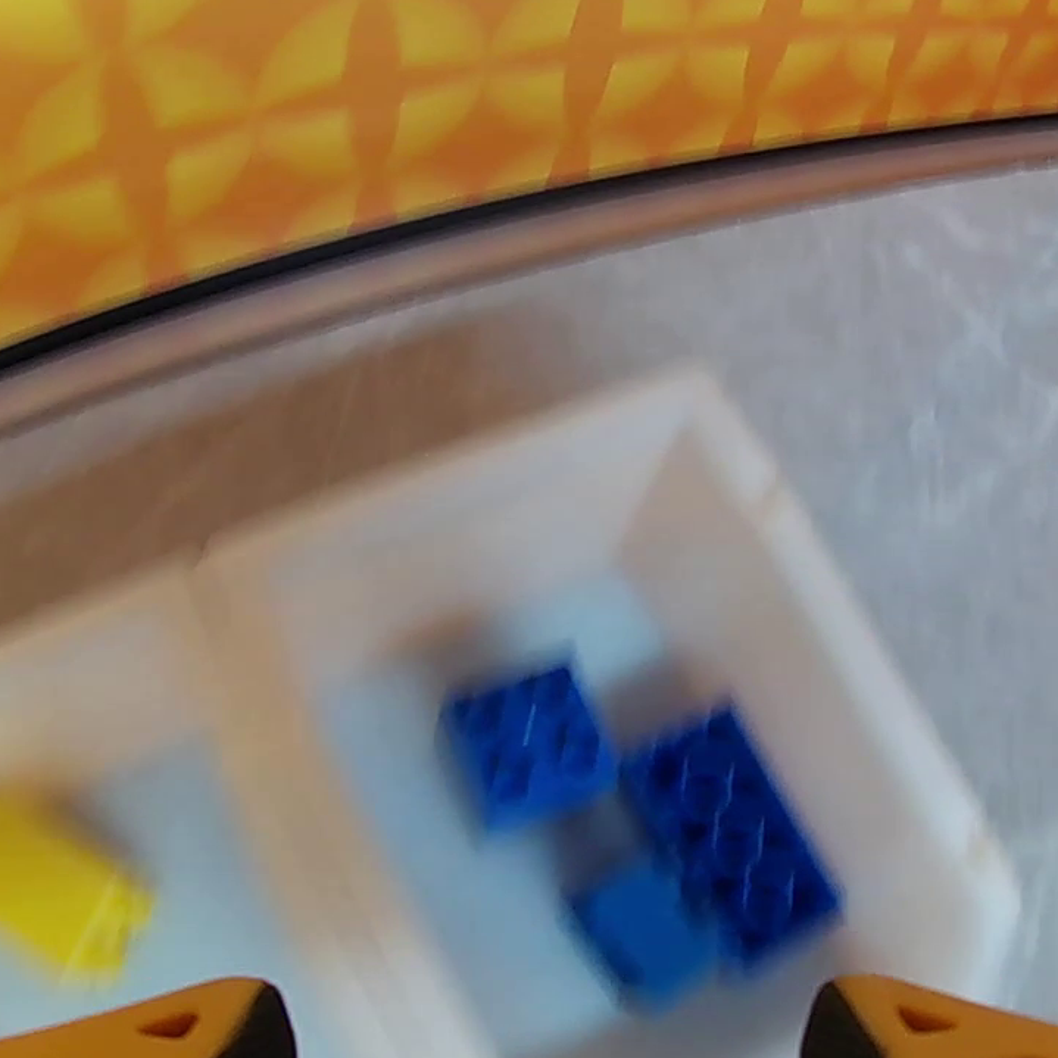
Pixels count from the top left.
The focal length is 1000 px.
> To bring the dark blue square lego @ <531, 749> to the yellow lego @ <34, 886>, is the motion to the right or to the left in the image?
left
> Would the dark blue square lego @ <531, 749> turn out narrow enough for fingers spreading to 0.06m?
yes
